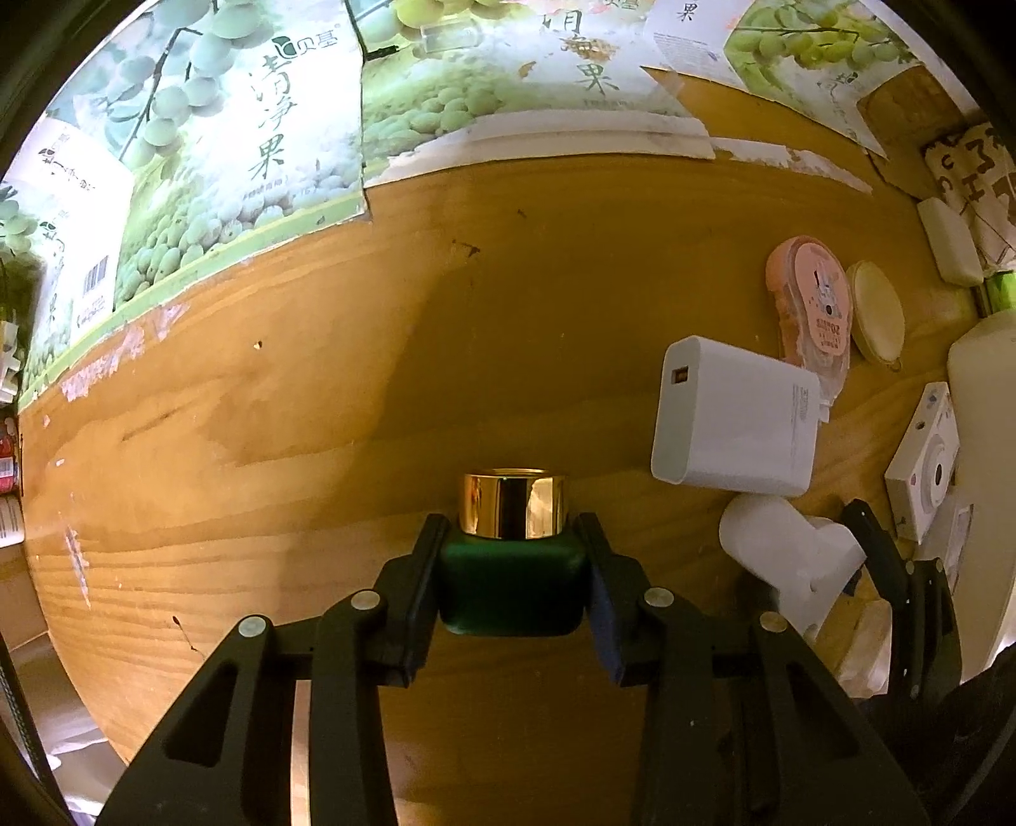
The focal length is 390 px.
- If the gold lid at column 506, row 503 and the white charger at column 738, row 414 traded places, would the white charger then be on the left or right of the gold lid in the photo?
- left
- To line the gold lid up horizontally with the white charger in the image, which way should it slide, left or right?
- right
